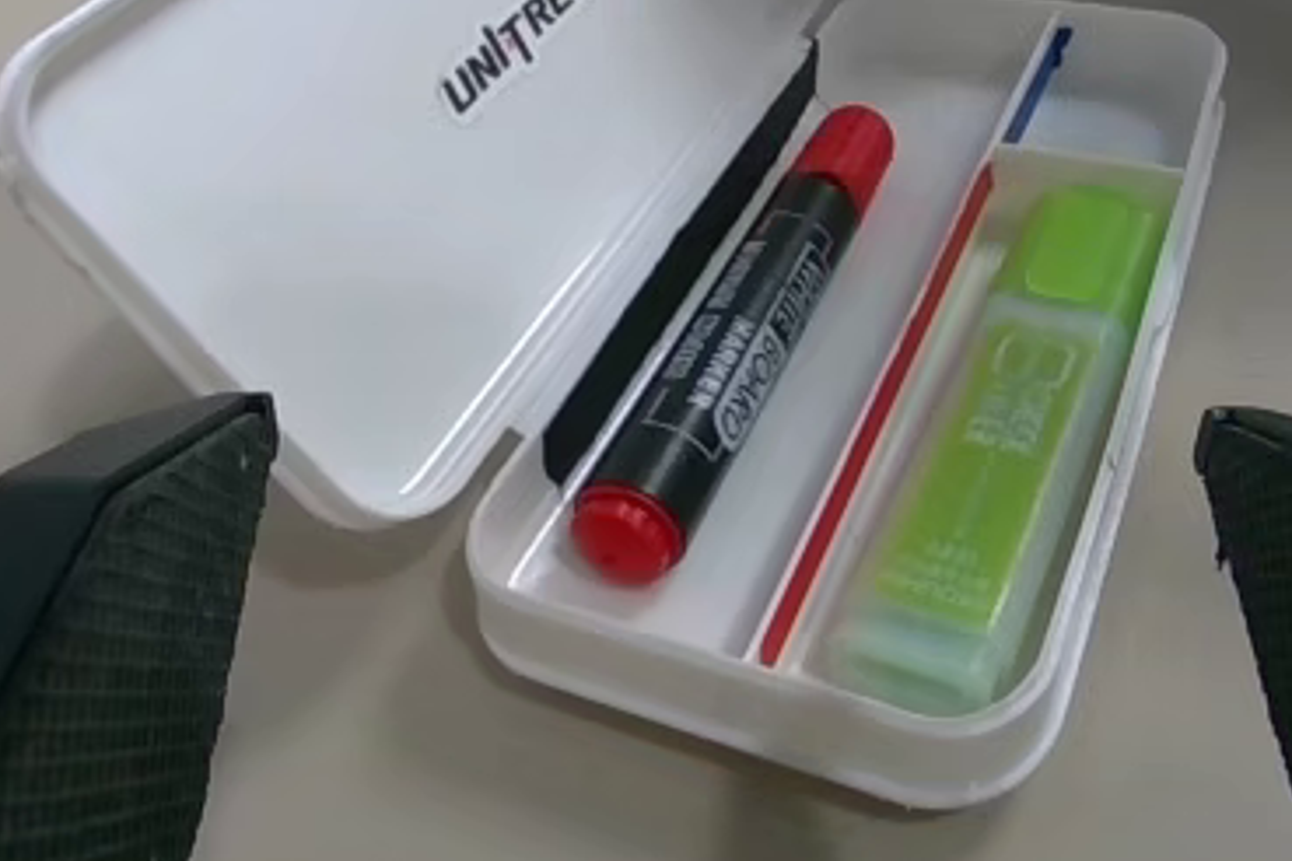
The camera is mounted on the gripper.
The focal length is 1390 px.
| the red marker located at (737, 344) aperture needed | 18 millimeters |
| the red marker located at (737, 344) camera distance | 236 millimeters |
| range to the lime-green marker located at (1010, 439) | 208 millimeters |
